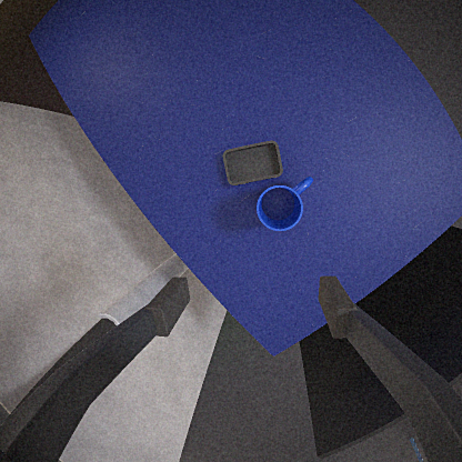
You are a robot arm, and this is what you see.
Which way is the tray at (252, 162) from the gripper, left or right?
For the tray at (252, 162), it's left.
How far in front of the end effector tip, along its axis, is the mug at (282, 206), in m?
I'd say 0.310m.
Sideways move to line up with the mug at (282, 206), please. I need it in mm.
34mm to the right, more or less.
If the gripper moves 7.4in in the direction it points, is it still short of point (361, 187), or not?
Yes.
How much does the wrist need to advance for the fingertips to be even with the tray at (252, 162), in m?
About 0.313m, forward only.
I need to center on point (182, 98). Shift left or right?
Hmm, left.
